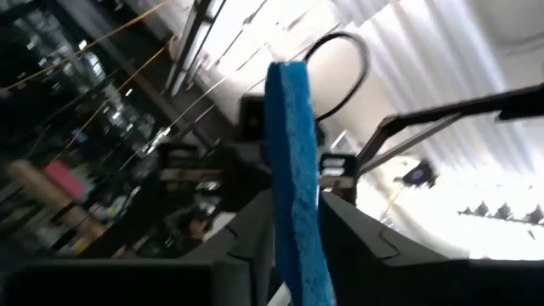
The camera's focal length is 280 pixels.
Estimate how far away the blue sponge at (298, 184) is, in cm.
11.5
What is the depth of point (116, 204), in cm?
191.5
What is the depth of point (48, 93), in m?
3.765
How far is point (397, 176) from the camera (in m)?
3.107
